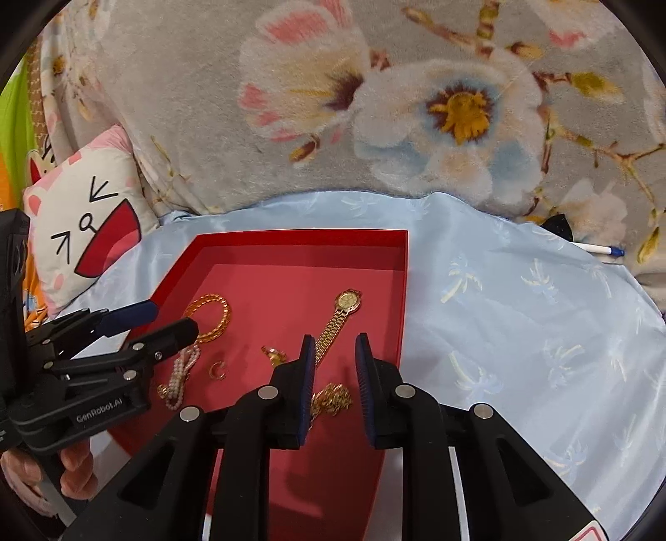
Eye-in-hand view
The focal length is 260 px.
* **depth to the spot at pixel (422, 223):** 27.3cm.
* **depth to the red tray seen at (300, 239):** 24.7cm.
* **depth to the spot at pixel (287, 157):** 31.8cm.
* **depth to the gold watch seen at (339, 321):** 21.6cm.
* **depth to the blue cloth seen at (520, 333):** 17.1cm.
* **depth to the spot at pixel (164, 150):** 35.1cm.
